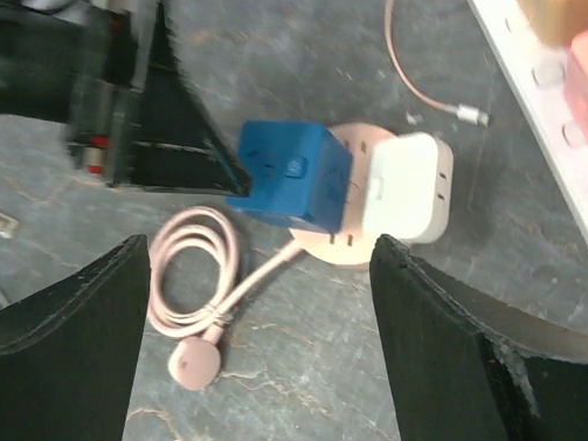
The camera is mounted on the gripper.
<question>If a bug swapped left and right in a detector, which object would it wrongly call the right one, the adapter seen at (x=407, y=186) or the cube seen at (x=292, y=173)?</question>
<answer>The cube.</answer>
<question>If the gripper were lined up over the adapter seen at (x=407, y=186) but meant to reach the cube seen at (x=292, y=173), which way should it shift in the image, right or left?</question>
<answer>Left.</answer>
